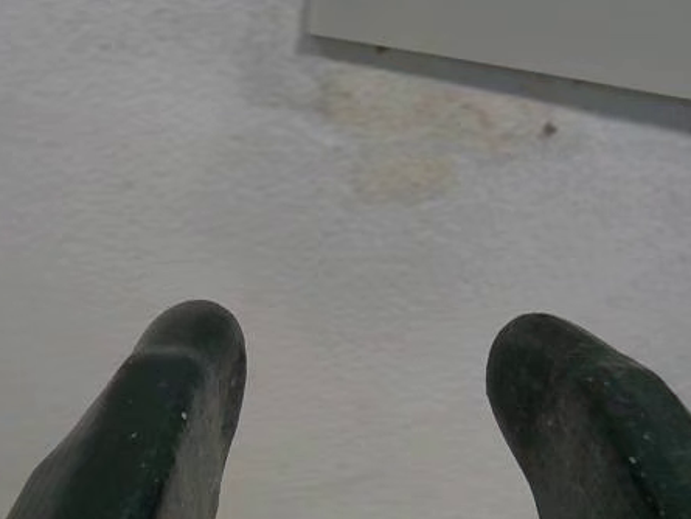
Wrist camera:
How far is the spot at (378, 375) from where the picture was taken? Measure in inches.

11.0 in

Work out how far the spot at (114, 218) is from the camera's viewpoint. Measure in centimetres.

24.6 cm

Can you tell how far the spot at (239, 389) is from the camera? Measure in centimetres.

10.3 cm

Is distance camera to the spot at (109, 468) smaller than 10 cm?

yes

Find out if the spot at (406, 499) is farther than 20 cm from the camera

yes

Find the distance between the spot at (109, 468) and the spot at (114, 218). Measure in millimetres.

203 mm

